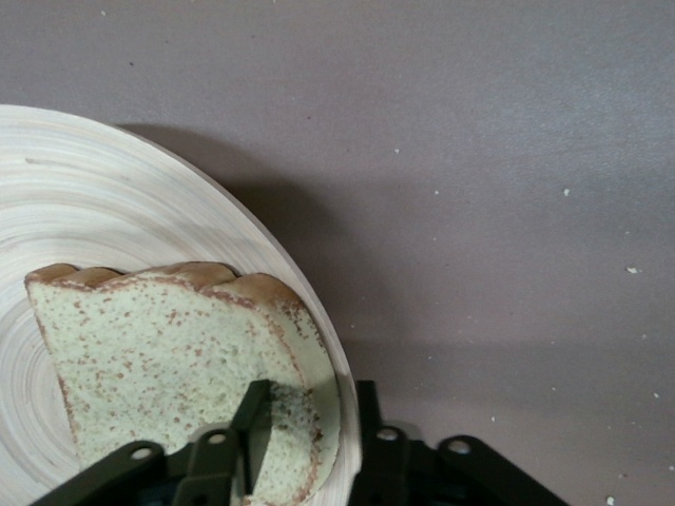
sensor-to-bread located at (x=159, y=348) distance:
17.3 cm
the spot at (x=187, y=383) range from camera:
17.4 cm
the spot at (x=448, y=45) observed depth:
16.7 cm
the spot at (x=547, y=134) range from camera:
16.8 cm
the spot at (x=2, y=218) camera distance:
19.0 cm
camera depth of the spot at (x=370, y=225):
18.6 cm
